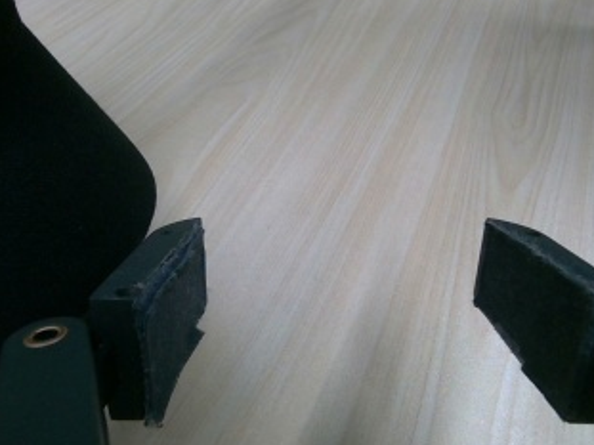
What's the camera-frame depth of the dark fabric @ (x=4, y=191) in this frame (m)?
0.102 m
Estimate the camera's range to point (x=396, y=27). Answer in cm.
31.1 cm
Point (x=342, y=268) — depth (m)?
0.185 m
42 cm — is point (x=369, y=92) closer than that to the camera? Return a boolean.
true
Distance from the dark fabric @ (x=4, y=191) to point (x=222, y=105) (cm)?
17.4 cm
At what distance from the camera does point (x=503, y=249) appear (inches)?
3.6 in
